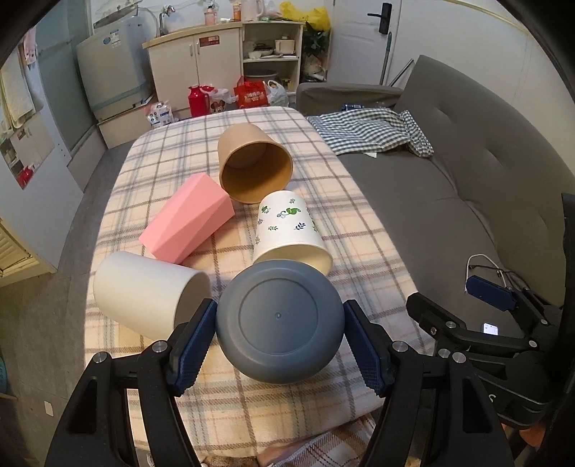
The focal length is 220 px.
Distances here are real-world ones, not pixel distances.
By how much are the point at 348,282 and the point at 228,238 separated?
14.2 centimetres

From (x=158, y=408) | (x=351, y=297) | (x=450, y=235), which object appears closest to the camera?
(x=158, y=408)

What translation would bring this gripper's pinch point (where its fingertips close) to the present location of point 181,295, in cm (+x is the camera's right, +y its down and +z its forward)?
(-6.8, 0.0, 1.1)

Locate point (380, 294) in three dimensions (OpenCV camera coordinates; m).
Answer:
(0.107, 0.052, 0.214)

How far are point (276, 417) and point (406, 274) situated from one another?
20.4cm

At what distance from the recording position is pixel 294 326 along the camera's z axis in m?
0.098

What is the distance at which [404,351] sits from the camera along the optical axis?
67 mm

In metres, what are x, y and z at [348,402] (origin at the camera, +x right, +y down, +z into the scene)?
(0.061, 0.140, 0.155)

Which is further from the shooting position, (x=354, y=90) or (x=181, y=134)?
(x=354, y=90)

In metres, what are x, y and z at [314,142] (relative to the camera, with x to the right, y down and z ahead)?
(0.063, -0.187, 0.367)

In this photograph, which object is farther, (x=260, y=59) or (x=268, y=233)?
(x=260, y=59)

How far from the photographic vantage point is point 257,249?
18.2 centimetres

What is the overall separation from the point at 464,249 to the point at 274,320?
2.232ft

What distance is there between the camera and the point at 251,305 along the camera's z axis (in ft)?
0.340

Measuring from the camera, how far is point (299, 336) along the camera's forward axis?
9.5 centimetres

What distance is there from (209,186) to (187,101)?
1.744 m

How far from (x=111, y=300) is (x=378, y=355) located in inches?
7.43

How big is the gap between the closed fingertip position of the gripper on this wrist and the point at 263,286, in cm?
2.8

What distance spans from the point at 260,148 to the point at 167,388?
31.5cm

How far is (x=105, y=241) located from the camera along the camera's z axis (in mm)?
239

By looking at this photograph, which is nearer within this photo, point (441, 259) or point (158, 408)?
point (158, 408)

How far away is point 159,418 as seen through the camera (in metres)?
0.040

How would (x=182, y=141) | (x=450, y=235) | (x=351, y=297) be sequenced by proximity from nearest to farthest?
(x=351, y=297), (x=182, y=141), (x=450, y=235)

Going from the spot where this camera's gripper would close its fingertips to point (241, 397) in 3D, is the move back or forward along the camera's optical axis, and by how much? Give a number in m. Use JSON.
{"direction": "forward", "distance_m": 0.027}

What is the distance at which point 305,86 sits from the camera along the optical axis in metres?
0.782

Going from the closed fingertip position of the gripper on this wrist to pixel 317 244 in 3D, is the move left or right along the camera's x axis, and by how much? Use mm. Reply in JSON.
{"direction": "right", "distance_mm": 29}

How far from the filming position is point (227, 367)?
0.173m
